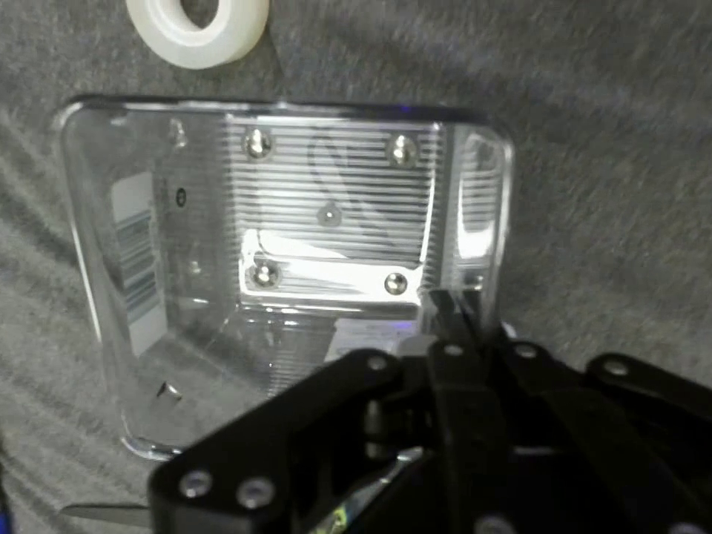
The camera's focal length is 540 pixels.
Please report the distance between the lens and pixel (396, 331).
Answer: About 23.1 centimeters.
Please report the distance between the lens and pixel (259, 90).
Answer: About 23.9 centimeters.
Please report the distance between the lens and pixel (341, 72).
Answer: About 23.1 centimeters.
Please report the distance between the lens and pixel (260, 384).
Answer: About 24.9 centimeters.
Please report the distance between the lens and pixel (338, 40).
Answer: About 22.6 centimeters.
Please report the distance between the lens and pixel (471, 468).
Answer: About 8.1 centimeters.
